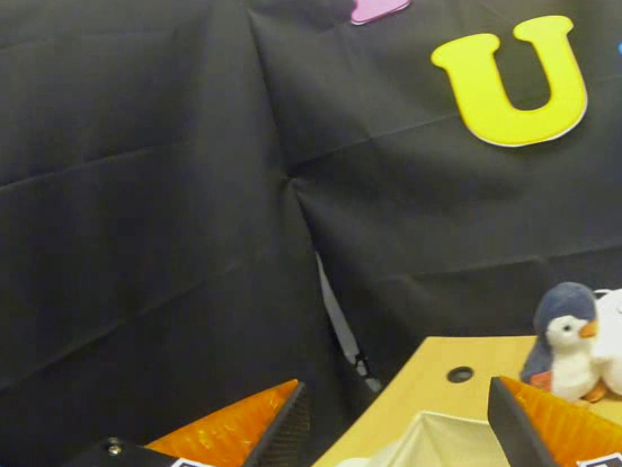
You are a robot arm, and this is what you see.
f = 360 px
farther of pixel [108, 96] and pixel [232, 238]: Pixel [232, 238]
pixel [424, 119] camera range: 66 cm
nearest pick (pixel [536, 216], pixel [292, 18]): Pixel [536, 216]
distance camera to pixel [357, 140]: 75 cm
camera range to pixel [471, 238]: 68 cm
